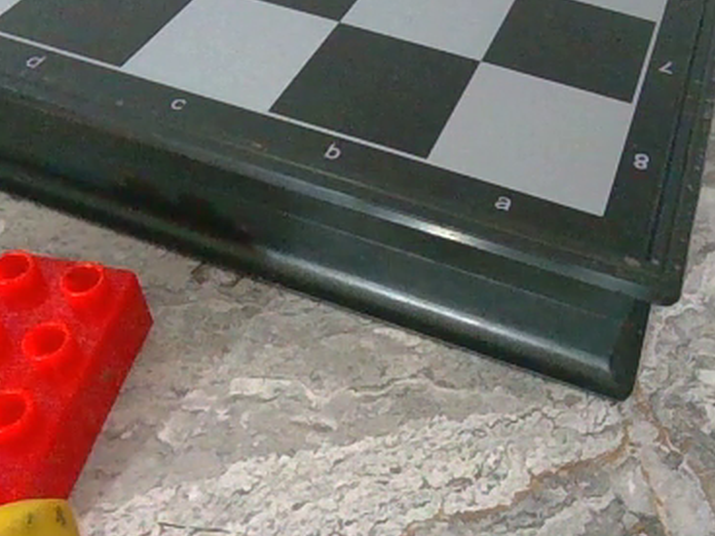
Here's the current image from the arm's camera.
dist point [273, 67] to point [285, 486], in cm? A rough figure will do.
10

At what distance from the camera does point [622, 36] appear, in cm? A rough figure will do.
20

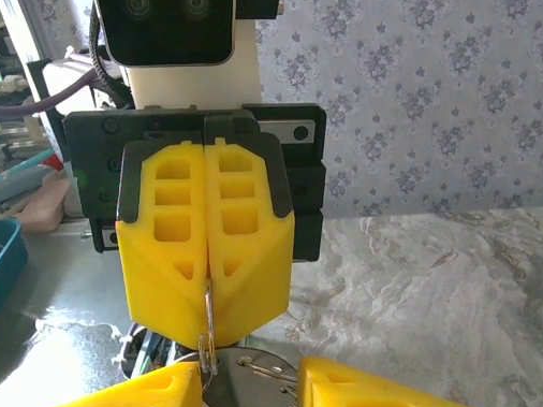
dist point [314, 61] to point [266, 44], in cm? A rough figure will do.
7

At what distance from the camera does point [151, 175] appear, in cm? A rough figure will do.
13

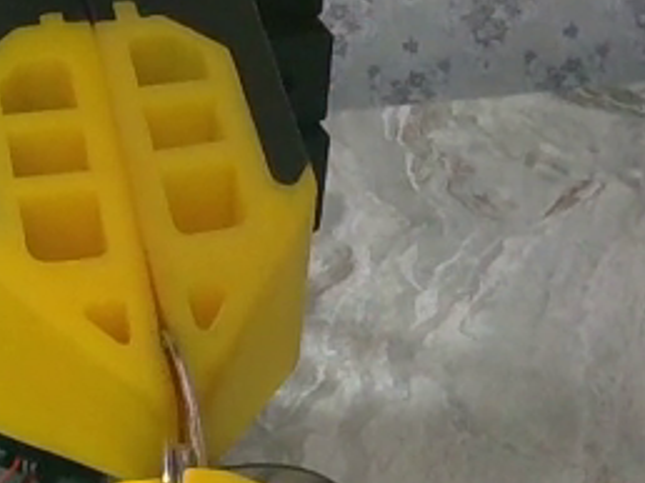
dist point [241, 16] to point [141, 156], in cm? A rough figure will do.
3

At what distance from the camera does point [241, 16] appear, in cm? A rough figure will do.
15

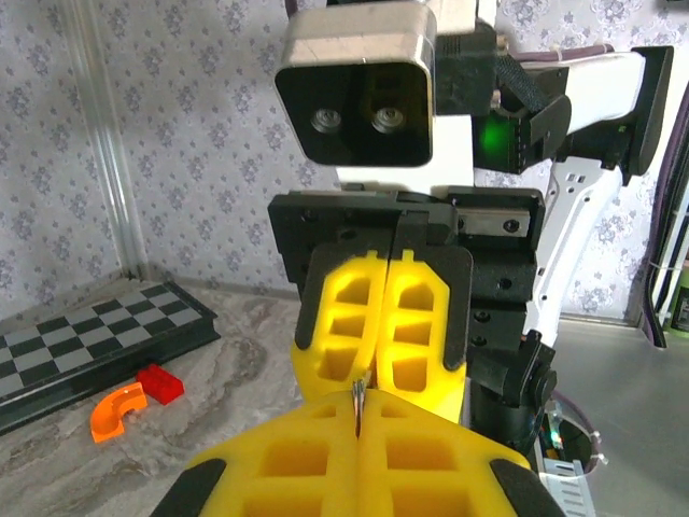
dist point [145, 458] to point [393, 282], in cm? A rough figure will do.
47

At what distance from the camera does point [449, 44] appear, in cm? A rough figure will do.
10

